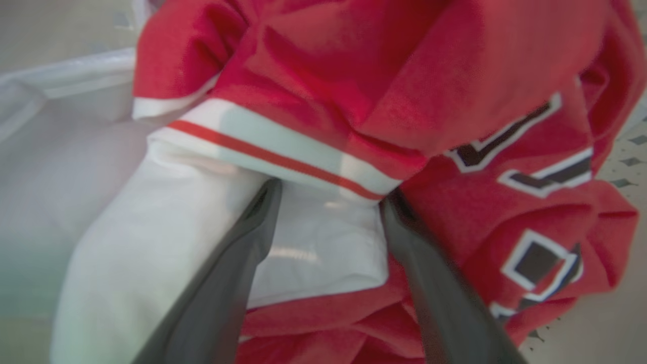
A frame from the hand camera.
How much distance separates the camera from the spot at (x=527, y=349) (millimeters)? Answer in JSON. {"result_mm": 102}
